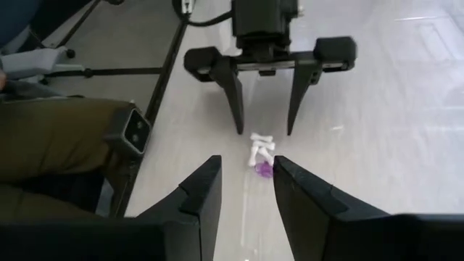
### how far to the bone at (257, 137) from the fingertips
Give it in cm.
around 16.9 centimeters

### alignment move for the tiny purple trinket at (263, 169)? Give it in cm.
2.4 centimeters right and 7.5 centimeters down

### Along the approach direction, how far must the gripper still advance to reach the tiny purple trinket at (263, 169)? Give it in cm.
around 12.7 centimeters

